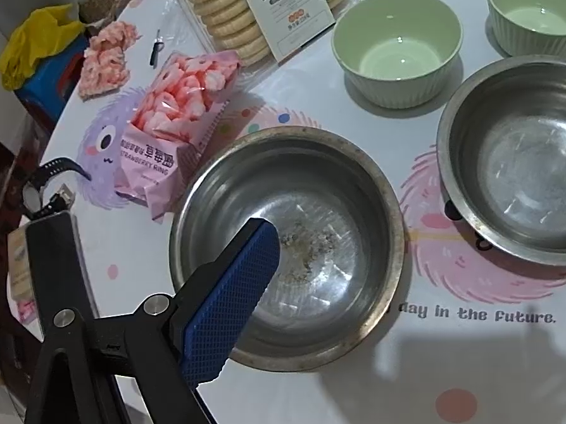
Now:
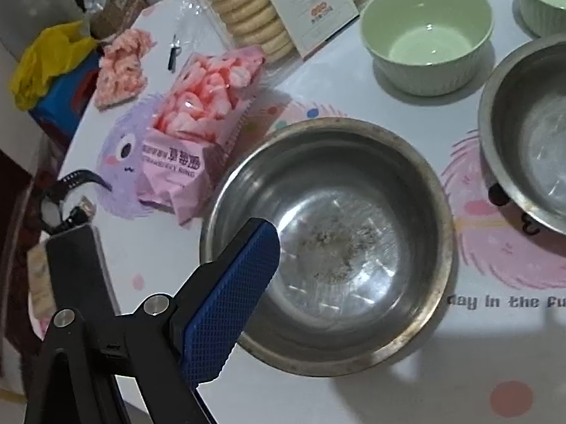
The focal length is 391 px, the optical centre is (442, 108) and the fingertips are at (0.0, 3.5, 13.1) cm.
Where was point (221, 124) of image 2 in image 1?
[196, 125]
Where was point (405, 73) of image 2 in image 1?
[373, 86]
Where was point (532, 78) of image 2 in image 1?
[496, 97]
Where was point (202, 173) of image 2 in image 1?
[176, 171]
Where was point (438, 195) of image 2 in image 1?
[393, 209]
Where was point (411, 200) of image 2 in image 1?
[369, 210]
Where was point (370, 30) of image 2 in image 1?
[341, 42]
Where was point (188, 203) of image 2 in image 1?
[161, 199]
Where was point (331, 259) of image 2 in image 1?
[293, 260]
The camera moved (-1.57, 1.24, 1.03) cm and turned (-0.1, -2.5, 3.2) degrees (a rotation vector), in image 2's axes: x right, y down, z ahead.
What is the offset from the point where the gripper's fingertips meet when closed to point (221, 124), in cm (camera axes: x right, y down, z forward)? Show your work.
Match in image 1: (196, 125)
Lens distortion: too large to triangulate
Depth ≈ 28.6 cm
Right of the camera ≈ -18.2 cm
Down from the camera ≈ 1.3 cm
From the fingertips = (right, down, depth) − fingertips = (-18.2, 1.3, 28.6) − (0.0, 3.5, 13.1) = (-18.2, -2.2, 15.5) cm
If I closed now, would that point be between the fingertips? no
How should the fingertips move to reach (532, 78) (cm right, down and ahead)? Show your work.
Match in image 1: (496, 97)
Lens distortion: too large to triangulate
Depth ≈ 32.4 cm
Right of the camera ≈ 7.6 cm
Down from the camera ≈ -2.6 cm
From the fingertips = (right, down, depth) − fingertips = (7.6, -2.6, 32.4) − (0.0, 3.5, 13.1) = (7.6, -6.1, 19.3) cm
If I closed now, would that point be between the fingertips? no
